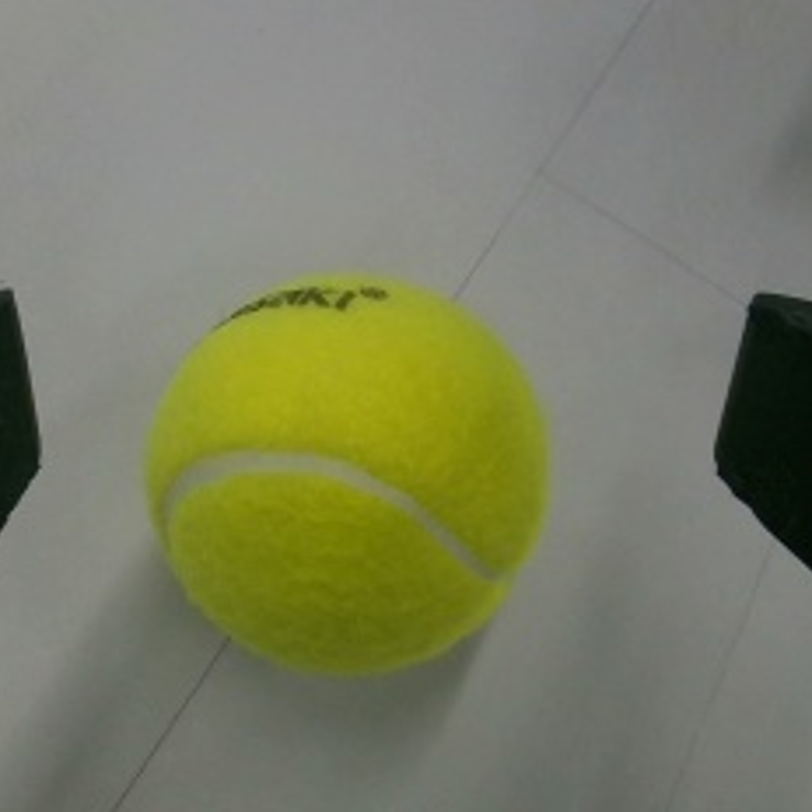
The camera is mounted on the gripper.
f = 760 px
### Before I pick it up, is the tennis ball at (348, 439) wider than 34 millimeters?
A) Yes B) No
A)

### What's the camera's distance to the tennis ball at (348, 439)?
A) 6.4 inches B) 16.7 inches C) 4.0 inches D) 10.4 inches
C)

